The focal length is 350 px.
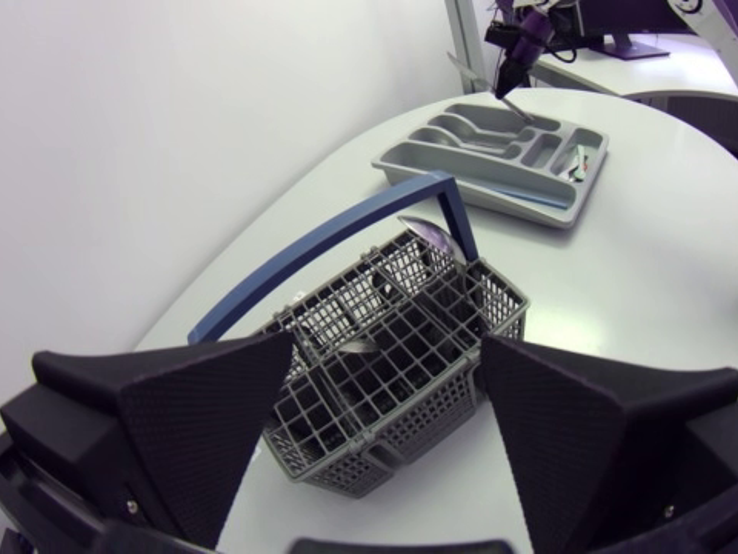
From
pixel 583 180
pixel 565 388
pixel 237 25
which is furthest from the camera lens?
pixel 237 25

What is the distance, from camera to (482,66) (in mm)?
811

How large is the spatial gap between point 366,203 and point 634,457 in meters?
0.20

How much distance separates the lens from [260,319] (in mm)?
498

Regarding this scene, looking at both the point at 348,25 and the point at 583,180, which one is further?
the point at 348,25

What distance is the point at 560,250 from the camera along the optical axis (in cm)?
40.5

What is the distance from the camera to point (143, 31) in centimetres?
40.1

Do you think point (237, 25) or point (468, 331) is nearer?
point (468, 331)

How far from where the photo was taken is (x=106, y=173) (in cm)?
45.3

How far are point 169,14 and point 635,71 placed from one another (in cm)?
129.7

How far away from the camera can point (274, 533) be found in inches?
11.01

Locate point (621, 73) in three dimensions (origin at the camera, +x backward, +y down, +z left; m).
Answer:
(-0.749, -0.641, -0.796)

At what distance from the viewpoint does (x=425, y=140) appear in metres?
0.65

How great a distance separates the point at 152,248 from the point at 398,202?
0.55 meters

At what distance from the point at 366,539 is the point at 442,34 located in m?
1.39

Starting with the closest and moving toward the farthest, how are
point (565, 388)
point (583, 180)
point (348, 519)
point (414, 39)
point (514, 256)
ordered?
point (565, 388) → point (348, 519) → point (514, 256) → point (583, 180) → point (414, 39)

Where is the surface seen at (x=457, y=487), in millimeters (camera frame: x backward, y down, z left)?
(-268, 192, -75)

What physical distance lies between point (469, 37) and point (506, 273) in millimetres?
729

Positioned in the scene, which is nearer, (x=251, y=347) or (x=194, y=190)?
(x=251, y=347)

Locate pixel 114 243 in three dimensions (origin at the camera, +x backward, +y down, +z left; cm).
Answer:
(-49.8, -4.8, 45.5)

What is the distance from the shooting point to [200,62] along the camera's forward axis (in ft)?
1.69

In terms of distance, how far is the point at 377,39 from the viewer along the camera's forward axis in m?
0.83

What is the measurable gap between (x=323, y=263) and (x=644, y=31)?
142.0 centimetres
